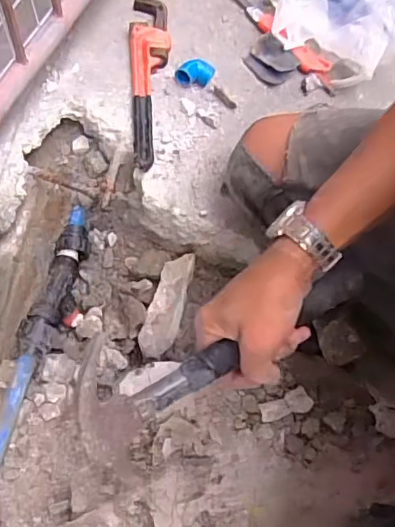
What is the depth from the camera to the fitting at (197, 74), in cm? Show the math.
Edge pixels: (174, 73), (215, 73)
True size parallel to the image plane ≈ 5.5 cm
Size in pixels = 215 - 174 = 41 px
Focal length ≈ 530 px
Depth = focal length * true size / size in pixels = 530 * 5.5 / 41 = 71.1 cm
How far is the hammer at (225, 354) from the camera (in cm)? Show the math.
Edge pixels: (97, 444), (351, 260)
True size parallel to the image plane ≈ 26.0 cm
Size in pixels = sqrt((351 - 97)^2 + (444 - 260)^2) = 314 px
Depth = focal length * true size / size in pixels = 530 * 26.0 / 314 = 43.9 cm
